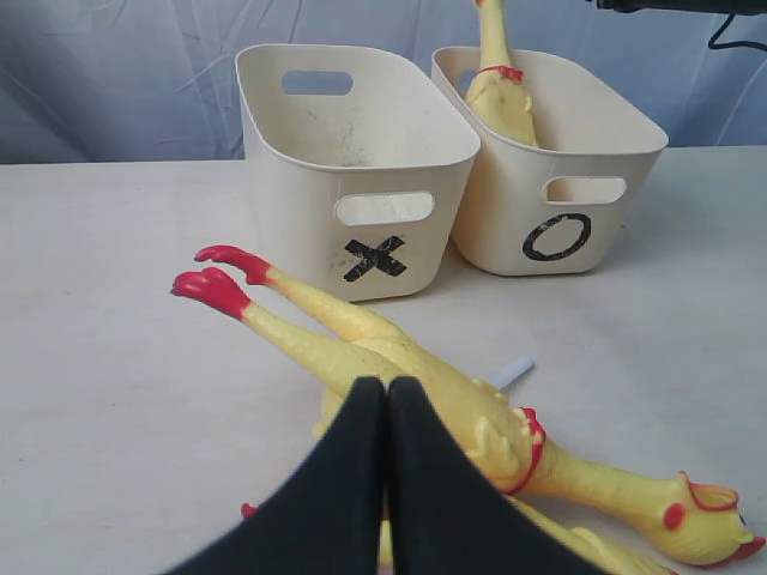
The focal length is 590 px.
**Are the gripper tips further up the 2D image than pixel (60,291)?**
No.

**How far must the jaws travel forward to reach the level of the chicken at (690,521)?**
0.167 m or so.

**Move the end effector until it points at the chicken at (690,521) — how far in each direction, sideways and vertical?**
Needs 0.175 m right and 0.189 m down to point at the chicken at (690,521).

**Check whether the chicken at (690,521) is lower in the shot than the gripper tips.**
Yes.

